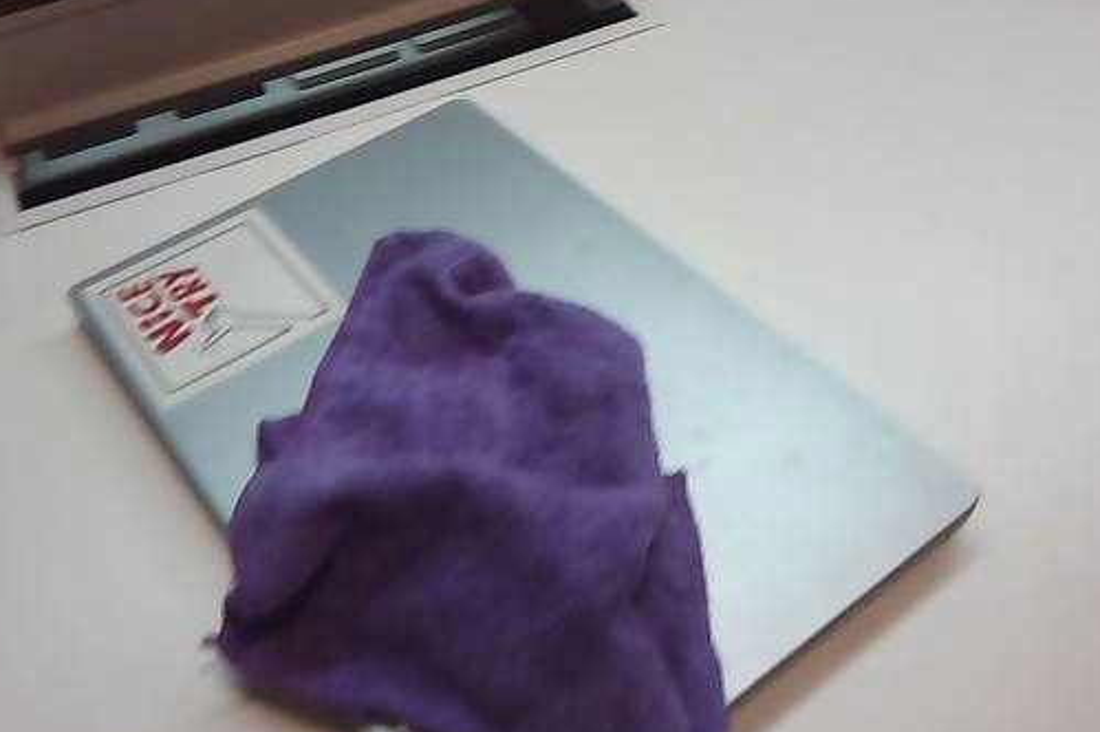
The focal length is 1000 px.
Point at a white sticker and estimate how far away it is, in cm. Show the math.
Location: (230, 294)
Edge pixels: (131, 344), (303, 258)
Span in the image = √((303 − 131)² + (344 − 258)²) = 192 px
Physical span ≈ 8.5 cm
Depth = focal length × physical span / span in the image = 1000 × 8.5 / 192 = 44.3 cm
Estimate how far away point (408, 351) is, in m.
0.409
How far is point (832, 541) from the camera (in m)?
0.353
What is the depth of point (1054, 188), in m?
0.492
